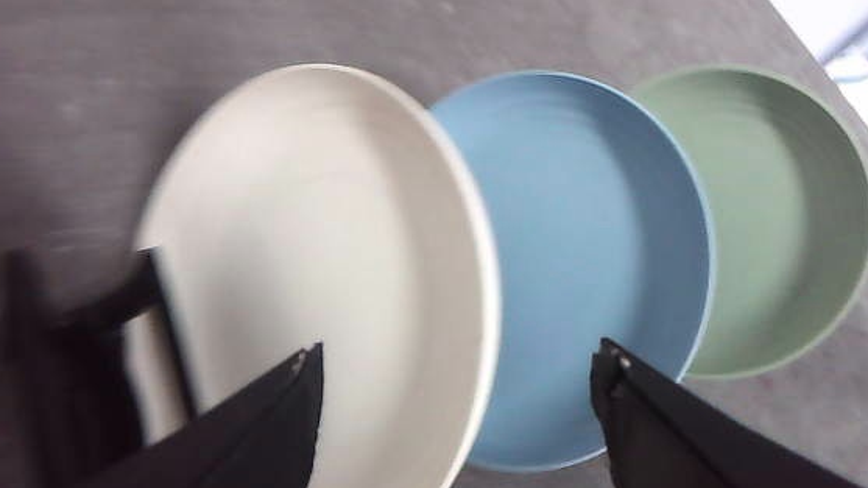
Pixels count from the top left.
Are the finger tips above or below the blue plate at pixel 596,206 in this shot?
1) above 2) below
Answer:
2
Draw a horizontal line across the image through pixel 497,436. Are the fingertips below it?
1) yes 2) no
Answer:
2
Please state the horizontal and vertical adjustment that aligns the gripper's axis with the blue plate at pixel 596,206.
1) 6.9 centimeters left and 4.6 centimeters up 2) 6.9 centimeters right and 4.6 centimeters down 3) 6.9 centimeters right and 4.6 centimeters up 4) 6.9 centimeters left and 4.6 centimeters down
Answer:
2
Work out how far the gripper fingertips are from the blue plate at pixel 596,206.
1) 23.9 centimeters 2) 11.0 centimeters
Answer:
1
